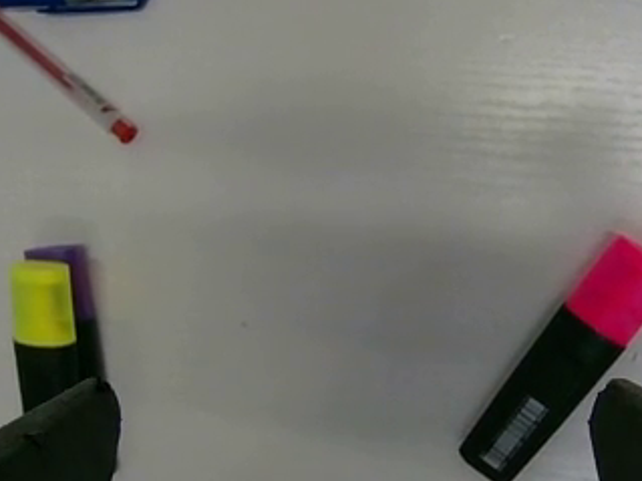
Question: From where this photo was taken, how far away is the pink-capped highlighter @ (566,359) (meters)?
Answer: 0.280

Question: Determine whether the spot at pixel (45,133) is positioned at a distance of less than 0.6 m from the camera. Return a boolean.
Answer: True

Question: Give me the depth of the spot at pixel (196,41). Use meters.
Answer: 0.326

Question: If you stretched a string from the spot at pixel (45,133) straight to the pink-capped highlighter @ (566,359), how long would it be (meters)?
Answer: 0.237

